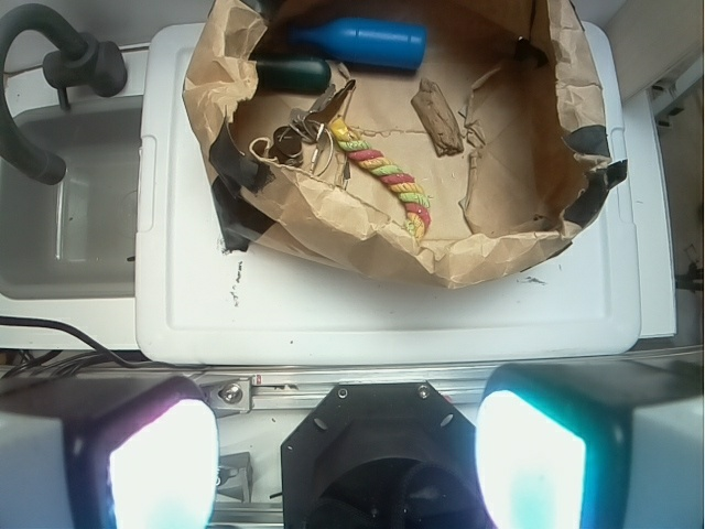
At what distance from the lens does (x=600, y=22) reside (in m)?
0.30

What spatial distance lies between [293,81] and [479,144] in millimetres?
163

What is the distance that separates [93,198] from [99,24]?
6.53 inches

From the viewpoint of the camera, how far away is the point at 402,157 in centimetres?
30.3

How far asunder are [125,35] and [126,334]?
28.7cm

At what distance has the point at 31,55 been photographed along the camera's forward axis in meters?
0.33

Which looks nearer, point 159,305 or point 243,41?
point 243,41

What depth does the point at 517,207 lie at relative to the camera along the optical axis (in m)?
0.29

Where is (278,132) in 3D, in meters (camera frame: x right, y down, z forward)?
(-0.047, -0.113, 0.297)

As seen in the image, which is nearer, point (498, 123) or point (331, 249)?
point (331, 249)

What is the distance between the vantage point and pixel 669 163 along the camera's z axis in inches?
11.76

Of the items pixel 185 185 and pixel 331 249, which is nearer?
pixel 331 249

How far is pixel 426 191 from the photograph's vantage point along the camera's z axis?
300 millimetres

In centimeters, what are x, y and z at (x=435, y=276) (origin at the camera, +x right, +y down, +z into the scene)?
(5.1, 0.3, 18.5)

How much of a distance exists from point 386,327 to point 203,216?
17.9cm

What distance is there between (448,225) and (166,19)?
0.32 m

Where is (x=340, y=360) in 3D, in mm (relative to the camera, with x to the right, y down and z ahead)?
(5, 74, 295)

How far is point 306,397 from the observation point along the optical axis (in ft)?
0.97

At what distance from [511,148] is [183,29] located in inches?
12.31

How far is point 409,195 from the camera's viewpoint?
11.41 inches

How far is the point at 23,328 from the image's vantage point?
0.31 meters
